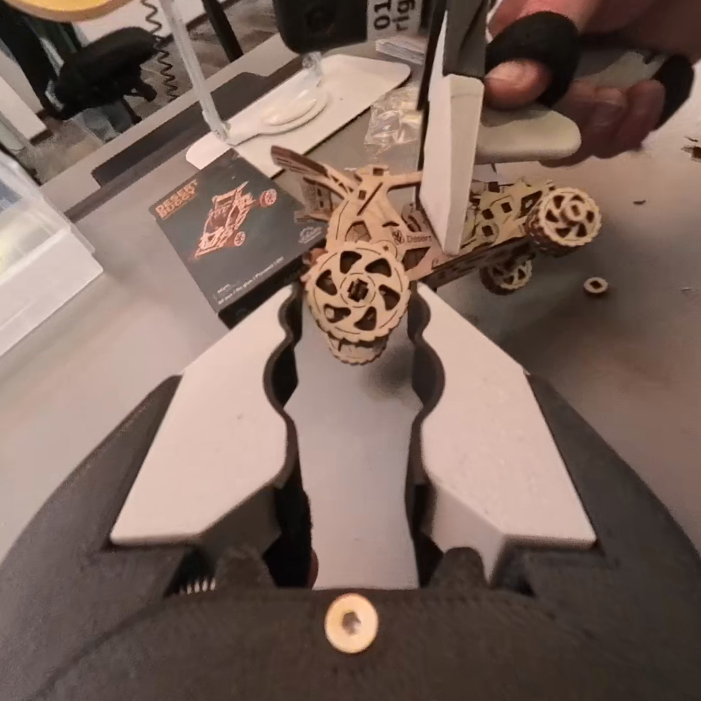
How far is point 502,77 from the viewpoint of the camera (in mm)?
148

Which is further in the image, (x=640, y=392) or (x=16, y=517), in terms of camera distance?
(x=16, y=517)

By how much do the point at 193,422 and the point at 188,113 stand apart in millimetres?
606

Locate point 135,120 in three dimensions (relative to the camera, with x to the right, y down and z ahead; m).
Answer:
(-1.030, -1.111, 1.982)

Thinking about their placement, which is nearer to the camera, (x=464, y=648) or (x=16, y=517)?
(x=464, y=648)

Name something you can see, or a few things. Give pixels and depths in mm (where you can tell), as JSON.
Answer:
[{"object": "wooden buggy model", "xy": [401, 231], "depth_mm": 156}, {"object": "small wooden ring", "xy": [594, 286]}, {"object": "wooden wheel", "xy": [358, 299], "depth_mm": 137}, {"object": "board stand", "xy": [314, 101], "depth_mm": 421}, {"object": "plastic bag", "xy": [391, 117], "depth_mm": 340}, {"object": "grey table", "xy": [667, 345], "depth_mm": 183}]

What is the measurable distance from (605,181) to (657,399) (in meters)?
0.146

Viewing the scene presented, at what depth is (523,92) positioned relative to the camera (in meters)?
0.150

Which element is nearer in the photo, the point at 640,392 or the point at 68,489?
the point at 68,489

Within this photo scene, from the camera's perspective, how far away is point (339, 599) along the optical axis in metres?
0.053

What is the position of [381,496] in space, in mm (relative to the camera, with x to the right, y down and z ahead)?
(14, 63, 188)

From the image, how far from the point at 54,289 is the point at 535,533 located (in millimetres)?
409

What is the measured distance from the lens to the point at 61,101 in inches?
66.43

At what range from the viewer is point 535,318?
8.36 inches

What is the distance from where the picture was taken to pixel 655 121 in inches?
7.18

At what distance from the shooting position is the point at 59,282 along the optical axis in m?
0.354

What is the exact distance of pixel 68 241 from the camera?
33.8 centimetres

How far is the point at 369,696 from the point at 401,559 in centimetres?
13.5
